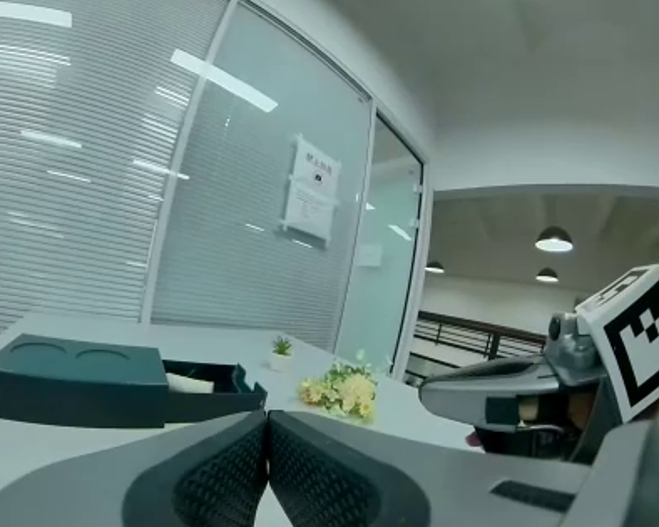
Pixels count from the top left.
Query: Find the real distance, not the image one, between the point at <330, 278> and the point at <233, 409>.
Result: roughly 1.185 metres
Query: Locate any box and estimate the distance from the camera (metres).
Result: <71, 382>, 0.174 metres
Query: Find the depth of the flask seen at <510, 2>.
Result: This image doesn't seem to have a flask in it.
